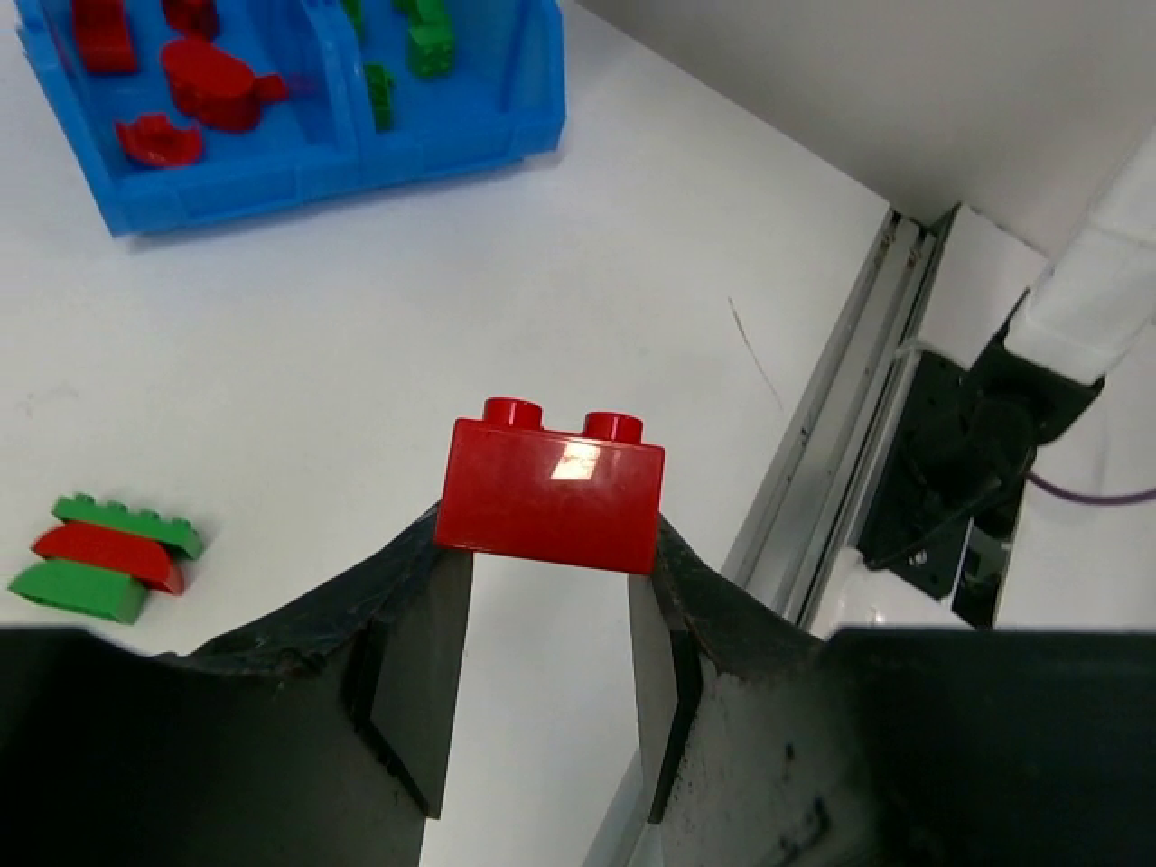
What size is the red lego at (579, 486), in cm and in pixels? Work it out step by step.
Physical size ≈ 3.2 cm
Edge pixels: (448, 468), (657, 498)
Apparent size = √((657 − 448)² + (498 − 468)²) = 211 px
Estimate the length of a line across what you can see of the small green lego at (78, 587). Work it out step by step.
Physical size ≈ 2.2 cm
Edge pixels: (73, 611), (84, 564)
Apparent size = √((84 − 73)² + (611 − 564)²) = 48 px
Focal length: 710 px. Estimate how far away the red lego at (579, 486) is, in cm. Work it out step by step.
Distance = focal length × physical size ÷ apparent size = 710 × 3.2 ÷ 211 = 10.8 cm
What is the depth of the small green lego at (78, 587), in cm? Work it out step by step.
Distance = focal length × physical size ÷ apparent size = 710 × 2.2 ÷ 48 = 32.5 cm
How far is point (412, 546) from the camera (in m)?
0.114
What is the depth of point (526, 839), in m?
0.365
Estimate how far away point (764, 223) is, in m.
0.601
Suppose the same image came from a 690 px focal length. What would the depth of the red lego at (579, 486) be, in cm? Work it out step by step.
Distance = focal length × physical size ÷ apparent size = 690 × 3.2 ÷ 211 = 10.5 cm
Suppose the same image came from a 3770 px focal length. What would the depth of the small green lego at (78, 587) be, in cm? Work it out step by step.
Distance = focal length × physical size ÷ apparent size = 3770 × 2.2 ÷ 48 = 172.8 cm
